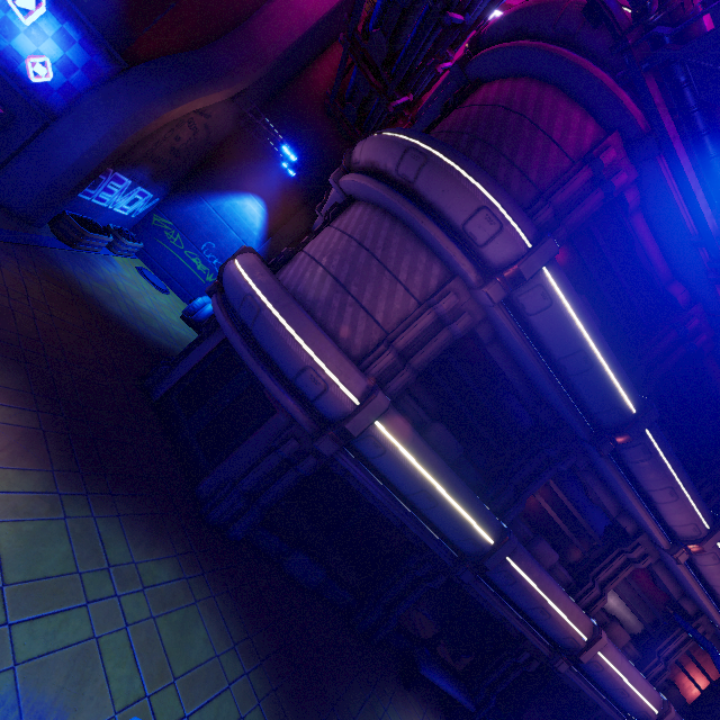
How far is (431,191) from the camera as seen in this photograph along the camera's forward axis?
7469 millimetres

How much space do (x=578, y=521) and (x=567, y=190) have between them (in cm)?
933

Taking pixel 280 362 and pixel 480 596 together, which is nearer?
pixel 280 362

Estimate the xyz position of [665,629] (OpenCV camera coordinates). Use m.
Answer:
(10.78, 9.51, 12.71)

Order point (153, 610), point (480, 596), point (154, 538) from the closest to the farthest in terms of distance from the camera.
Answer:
1. point (153, 610)
2. point (154, 538)
3. point (480, 596)

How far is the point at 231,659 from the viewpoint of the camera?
231 inches

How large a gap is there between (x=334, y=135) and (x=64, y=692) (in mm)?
21648

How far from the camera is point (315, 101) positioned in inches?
727

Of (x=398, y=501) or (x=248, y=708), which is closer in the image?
(x=248, y=708)

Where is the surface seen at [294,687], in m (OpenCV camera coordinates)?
(-1.18, 5.89, 6.46)

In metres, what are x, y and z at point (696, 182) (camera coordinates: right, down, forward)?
(6.81, -3.58, 7.27)

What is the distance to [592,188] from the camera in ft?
27.1

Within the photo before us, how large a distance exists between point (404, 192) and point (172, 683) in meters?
9.32

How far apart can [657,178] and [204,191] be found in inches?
725

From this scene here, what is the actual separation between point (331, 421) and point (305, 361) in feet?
4.51

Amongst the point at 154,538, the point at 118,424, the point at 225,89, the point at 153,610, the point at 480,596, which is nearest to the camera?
the point at 153,610

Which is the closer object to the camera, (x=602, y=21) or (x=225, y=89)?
(x=602, y=21)

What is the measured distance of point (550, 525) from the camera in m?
10.7

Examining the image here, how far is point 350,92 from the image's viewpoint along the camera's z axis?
53.2 feet

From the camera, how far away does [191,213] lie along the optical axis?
1844 cm

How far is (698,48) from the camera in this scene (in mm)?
5742

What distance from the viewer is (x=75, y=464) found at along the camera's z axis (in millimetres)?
6242

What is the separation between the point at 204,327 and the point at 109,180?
8391 millimetres
